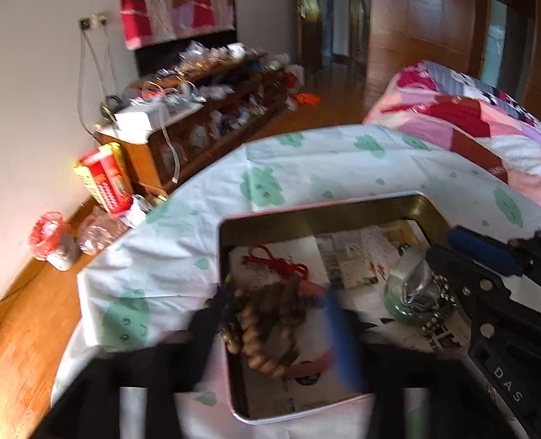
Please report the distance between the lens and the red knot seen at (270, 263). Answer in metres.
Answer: Approx. 0.206 m.
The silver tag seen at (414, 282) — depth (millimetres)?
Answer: Approx. 156 mm.
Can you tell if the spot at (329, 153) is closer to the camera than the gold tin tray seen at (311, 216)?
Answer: No.
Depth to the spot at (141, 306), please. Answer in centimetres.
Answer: Approx. 17.6 cm.
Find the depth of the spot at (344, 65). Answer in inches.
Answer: Approx. 151.3 in.
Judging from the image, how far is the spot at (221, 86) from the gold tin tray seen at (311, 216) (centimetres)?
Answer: Approx. 138.4 cm.
